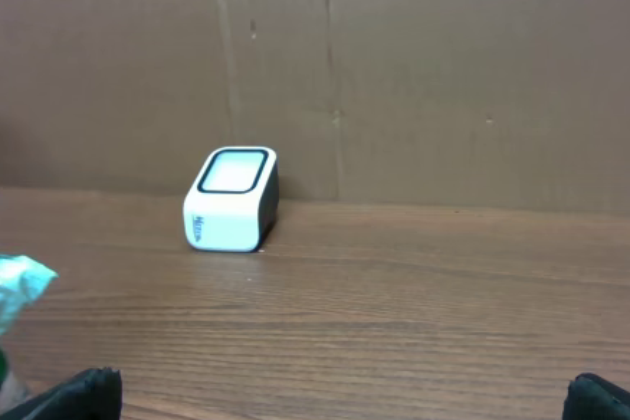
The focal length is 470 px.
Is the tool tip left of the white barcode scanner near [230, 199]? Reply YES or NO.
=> NO.
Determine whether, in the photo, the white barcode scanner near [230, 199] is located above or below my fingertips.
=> Above.
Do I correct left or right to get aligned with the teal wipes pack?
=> Left.
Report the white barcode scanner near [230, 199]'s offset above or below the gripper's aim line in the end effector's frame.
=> 0.117 m down.
